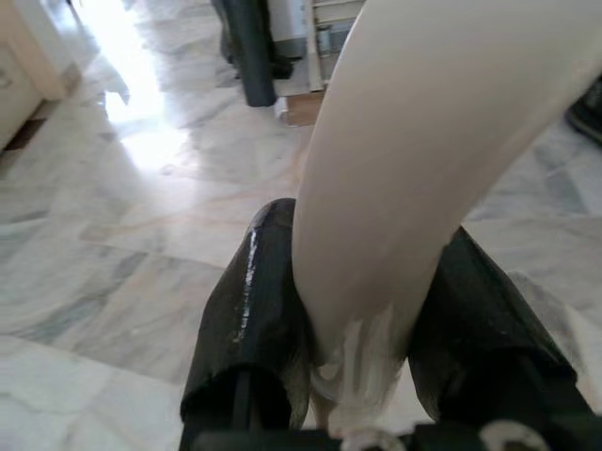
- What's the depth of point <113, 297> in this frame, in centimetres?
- 94.7cm.
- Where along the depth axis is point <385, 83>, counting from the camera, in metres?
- 0.073m.
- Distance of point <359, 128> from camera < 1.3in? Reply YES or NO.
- NO.
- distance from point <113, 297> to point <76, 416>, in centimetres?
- 26.8cm.
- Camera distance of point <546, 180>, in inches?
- 41.4in.
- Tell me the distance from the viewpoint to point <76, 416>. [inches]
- 31.1in.
